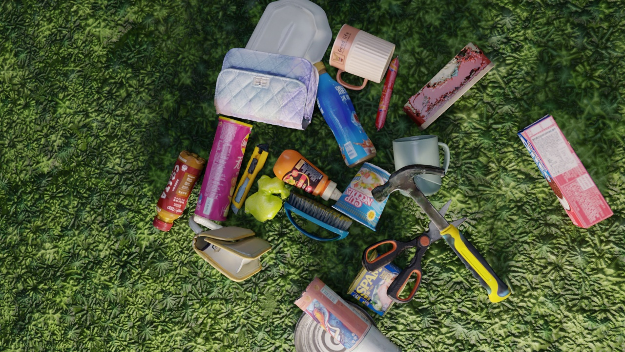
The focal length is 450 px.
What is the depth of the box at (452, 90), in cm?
83.9
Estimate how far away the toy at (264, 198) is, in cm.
93.9
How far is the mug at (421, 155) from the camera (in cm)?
85.2
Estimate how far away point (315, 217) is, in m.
0.879
